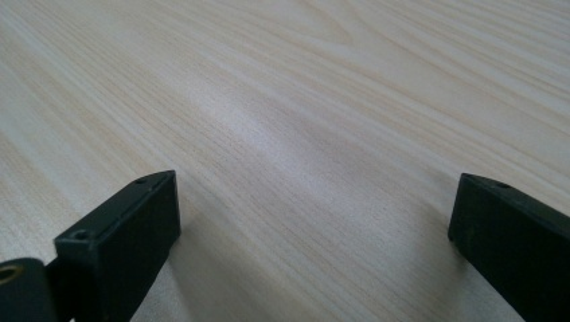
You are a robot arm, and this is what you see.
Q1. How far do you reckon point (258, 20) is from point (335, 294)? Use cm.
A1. 12.9

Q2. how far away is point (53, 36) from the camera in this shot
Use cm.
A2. 14.3

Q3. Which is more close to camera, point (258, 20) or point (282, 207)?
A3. point (282, 207)

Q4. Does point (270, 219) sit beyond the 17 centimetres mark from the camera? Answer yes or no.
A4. No.

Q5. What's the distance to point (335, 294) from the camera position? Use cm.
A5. 9.0

